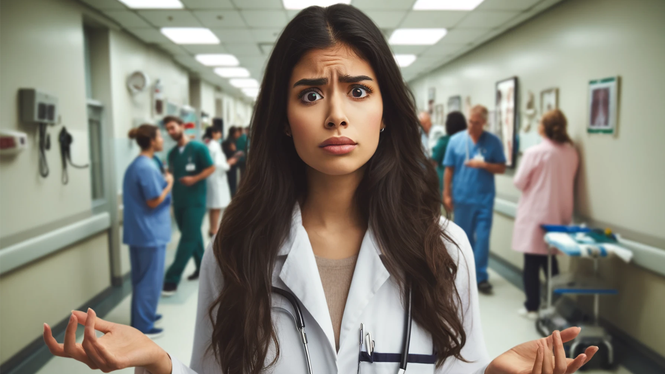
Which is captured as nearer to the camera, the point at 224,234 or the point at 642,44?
the point at 224,234

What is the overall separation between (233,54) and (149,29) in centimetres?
179

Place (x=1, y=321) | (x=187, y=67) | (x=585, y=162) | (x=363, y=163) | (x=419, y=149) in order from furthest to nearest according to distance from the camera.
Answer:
(x=187, y=67)
(x=585, y=162)
(x=1, y=321)
(x=419, y=149)
(x=363, y=163)

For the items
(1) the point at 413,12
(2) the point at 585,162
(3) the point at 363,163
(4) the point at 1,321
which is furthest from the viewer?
(1) the point at 413,12

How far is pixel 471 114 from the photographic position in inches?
145

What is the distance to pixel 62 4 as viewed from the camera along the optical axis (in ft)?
11.4

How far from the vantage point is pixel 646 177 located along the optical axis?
278 cm

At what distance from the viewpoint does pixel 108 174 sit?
4.31 meters

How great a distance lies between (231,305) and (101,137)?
407 centimetres

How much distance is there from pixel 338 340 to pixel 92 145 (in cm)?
411

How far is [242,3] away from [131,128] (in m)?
1.96

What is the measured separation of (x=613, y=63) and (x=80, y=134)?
4.17 m

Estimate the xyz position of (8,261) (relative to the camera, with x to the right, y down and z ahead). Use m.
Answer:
(-1.91, 0.44, 2.59)

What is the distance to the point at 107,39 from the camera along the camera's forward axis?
14.4ft

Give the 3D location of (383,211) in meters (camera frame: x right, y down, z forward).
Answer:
(0.11, 0.06, 0.97)

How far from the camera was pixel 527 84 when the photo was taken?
14.9ft

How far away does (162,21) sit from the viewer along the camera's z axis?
14.9ft

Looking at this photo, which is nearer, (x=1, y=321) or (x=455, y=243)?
(x=455, y=243)

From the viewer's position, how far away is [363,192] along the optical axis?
101 centimetres

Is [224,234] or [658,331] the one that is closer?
[224,234]

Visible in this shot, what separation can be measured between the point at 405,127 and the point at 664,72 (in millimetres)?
2512

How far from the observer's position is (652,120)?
2.73m

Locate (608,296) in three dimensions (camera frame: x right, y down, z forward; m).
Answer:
(1.97, 0.78, 3.12)
